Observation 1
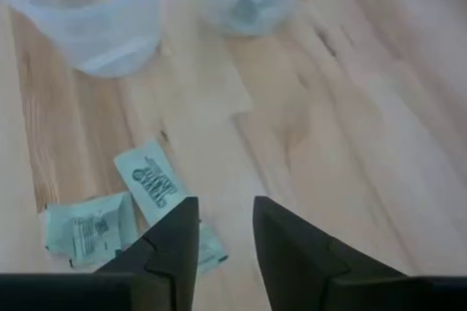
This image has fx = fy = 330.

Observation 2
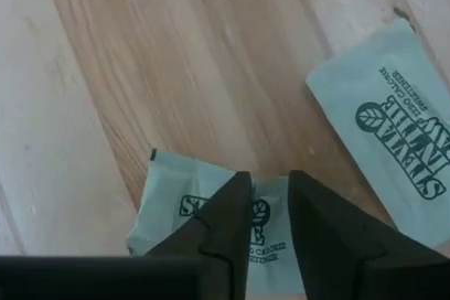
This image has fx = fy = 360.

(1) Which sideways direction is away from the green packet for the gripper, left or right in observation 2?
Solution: Left.
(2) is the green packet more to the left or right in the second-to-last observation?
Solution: Left.
